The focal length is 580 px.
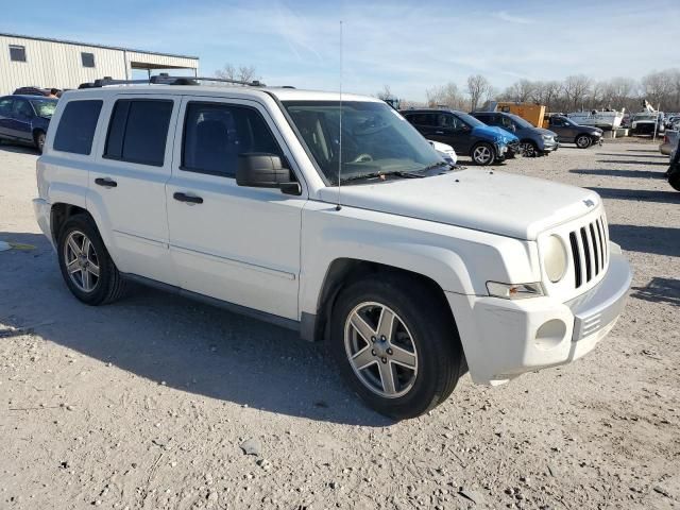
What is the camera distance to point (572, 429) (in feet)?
11.2

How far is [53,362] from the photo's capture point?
4195 mm

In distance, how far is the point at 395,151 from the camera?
4277 millimetres

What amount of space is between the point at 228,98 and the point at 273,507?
269 cm

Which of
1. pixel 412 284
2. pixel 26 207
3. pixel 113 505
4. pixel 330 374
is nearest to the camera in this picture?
pixel 113 505

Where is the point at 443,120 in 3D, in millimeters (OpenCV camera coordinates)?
(3472, -4505, 19312)

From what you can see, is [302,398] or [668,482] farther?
[302,398]

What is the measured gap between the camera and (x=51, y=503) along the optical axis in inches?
109

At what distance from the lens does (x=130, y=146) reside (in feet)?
15.4

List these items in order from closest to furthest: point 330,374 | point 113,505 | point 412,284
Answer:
point 113,505, point 412,284, point 330,374

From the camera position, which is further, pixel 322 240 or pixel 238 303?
pixel 238 303

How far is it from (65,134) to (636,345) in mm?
5247

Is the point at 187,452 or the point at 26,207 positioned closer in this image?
the point at 187,452

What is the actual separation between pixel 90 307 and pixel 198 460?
272cm

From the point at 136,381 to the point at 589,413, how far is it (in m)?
2.97

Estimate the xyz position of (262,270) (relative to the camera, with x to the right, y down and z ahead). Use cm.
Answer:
(-51, 10, 385)

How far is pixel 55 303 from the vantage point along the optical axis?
5348 millimetres

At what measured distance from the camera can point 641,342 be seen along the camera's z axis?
4559 mm

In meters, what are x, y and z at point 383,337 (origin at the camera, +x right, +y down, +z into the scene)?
(0.26, 0.50, 3.47)

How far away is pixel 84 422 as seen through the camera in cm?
346

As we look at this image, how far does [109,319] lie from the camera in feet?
16.4

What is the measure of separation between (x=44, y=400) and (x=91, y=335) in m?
1.03

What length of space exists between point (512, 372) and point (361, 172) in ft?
5.29
